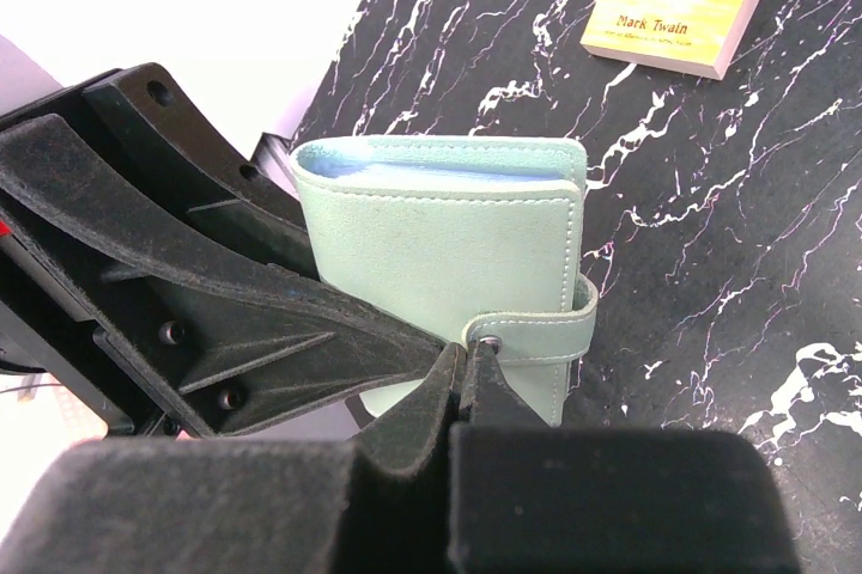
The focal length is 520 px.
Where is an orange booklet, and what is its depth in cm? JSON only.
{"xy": [671, 35], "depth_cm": 33.8}
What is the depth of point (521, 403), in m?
0.095
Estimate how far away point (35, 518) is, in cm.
3.0
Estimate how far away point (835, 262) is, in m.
0.294
